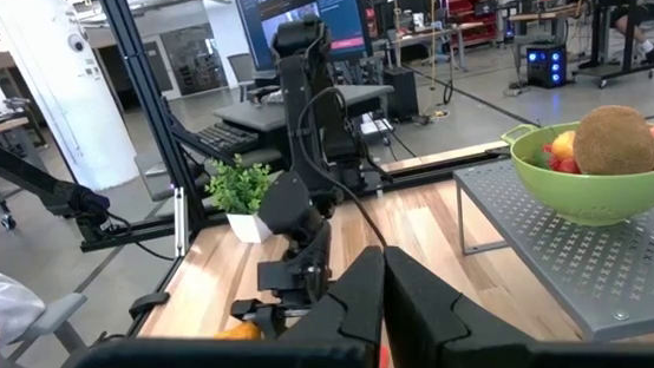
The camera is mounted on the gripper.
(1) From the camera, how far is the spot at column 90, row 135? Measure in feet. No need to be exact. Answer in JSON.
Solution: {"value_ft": 13}
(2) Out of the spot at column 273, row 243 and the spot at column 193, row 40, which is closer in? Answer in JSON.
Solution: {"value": "spot at column 273, row 243"}
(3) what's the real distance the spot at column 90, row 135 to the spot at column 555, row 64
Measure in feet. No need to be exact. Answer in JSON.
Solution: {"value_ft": 16}
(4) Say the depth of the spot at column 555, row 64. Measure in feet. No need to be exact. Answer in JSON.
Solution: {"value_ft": 13}
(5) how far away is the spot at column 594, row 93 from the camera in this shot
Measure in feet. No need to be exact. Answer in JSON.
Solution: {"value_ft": 12}
